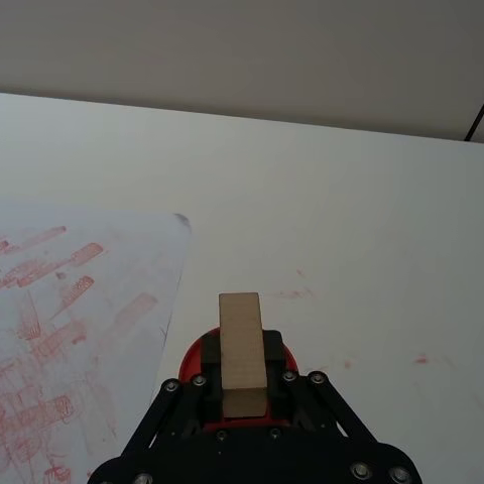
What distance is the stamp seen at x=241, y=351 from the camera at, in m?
0.154
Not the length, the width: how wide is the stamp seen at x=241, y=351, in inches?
0.7
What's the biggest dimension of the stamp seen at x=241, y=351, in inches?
1.9
